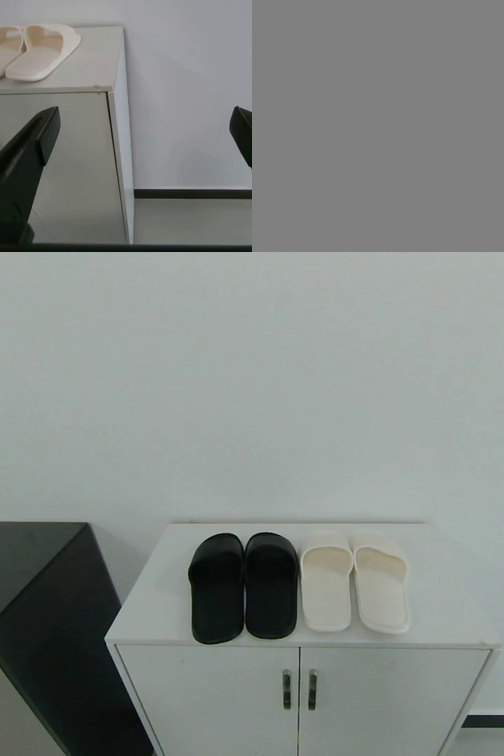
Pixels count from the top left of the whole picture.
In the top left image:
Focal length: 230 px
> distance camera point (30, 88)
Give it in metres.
0.375
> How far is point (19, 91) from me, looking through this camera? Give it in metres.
0.379
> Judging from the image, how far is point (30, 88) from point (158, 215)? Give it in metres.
0.769
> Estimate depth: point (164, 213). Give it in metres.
0.946
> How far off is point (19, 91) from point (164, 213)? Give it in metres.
0.782
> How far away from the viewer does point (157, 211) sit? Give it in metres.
0.953
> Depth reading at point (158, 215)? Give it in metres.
0.941
